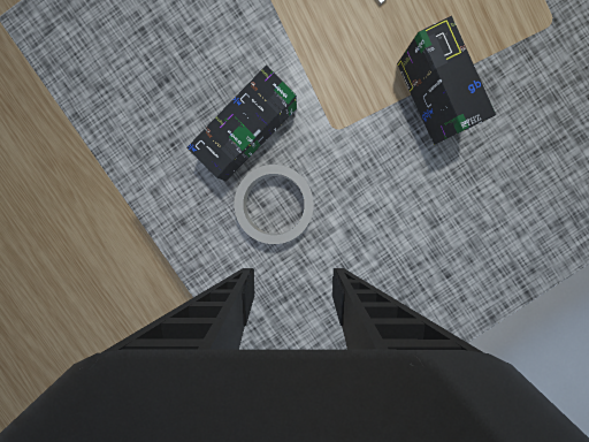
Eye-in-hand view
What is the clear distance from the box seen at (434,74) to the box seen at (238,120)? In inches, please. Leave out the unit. 6
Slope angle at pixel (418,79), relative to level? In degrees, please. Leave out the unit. 90
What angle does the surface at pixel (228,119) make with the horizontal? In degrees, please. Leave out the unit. 0
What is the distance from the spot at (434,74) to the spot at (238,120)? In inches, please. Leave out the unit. 9
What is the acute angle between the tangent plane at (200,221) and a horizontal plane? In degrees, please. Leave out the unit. 0
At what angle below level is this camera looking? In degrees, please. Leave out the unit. 88
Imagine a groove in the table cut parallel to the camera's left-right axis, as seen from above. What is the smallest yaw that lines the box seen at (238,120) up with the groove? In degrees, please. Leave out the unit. 45
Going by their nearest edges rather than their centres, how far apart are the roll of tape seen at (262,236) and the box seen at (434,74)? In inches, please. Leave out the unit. 7
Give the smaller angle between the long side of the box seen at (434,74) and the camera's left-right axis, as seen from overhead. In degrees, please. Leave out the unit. 65
